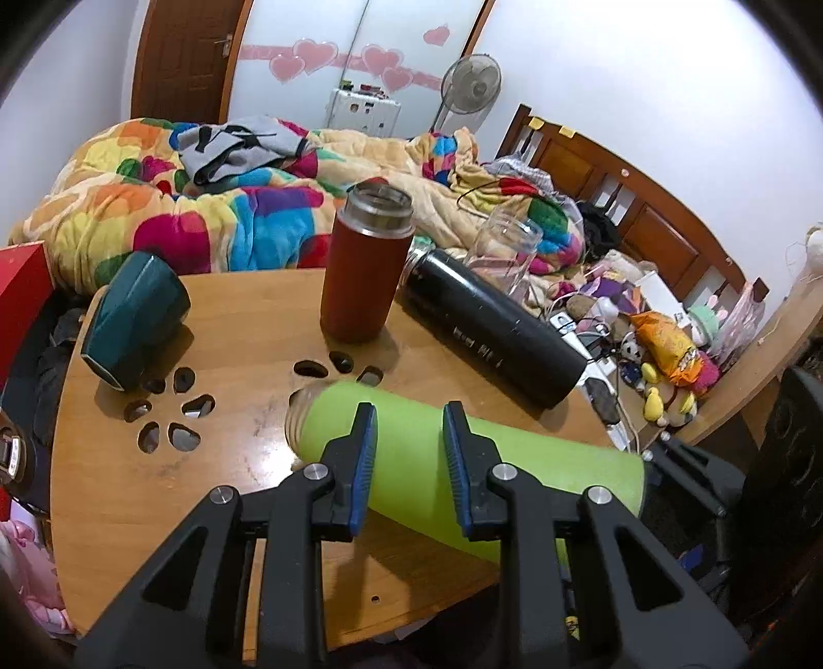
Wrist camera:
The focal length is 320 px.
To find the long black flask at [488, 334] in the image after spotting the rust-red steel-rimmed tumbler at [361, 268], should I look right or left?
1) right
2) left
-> 1
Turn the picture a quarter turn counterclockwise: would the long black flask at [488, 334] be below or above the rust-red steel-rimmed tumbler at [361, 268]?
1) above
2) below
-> 1
